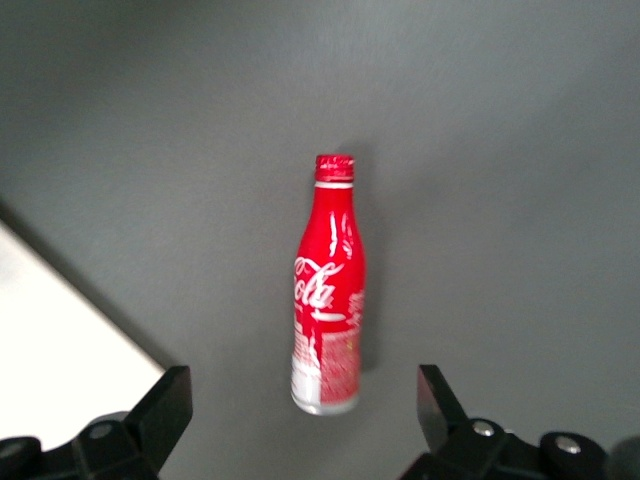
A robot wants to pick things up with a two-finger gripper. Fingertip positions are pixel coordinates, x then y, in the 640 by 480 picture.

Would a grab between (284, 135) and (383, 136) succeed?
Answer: No

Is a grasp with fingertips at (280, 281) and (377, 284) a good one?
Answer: Yes

